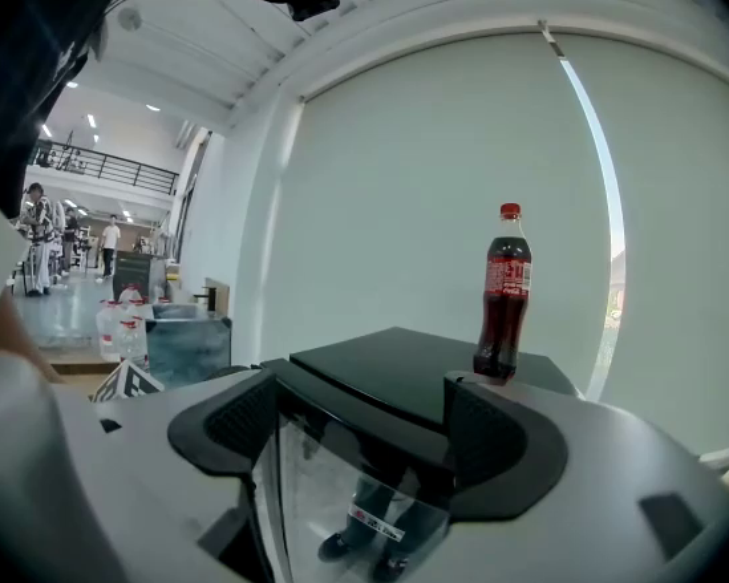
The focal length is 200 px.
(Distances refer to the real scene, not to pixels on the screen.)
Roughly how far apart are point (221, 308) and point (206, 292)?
0.20m

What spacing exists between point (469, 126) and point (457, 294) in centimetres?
65.5

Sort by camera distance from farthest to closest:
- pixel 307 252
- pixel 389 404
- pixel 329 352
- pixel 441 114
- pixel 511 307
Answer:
pixel 307 252 > pixel 441 114 > pixel 329 352 > pixel 511 307 > pixel 389 404

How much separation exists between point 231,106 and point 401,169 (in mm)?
2306

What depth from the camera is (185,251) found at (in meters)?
2.08

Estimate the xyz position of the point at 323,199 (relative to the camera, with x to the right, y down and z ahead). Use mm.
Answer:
(-217, -483, 979)

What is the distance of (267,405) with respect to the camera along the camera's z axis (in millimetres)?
76

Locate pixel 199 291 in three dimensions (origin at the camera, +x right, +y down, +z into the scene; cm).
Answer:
(-151.4, 2.4, 153.0)

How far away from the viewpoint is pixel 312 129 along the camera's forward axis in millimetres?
1067

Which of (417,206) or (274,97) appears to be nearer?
(417,206)

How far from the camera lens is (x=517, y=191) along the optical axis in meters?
0.53

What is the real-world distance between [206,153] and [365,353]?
3551 mm

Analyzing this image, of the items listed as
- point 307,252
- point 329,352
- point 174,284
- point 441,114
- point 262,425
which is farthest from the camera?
point 174,284

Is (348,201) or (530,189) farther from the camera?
(348,201)

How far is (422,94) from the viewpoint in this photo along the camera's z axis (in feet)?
2.21

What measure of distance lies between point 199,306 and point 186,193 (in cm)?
489.1

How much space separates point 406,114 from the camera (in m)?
0.72

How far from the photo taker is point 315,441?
6.26 inches

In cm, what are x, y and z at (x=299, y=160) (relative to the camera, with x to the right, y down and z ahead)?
(-42.4, -85.7, 111.3)

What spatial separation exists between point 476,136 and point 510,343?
0.78m

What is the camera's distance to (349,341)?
1.132 feet

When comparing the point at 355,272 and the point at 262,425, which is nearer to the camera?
the point at 262,425

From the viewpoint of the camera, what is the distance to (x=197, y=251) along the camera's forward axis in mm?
1683
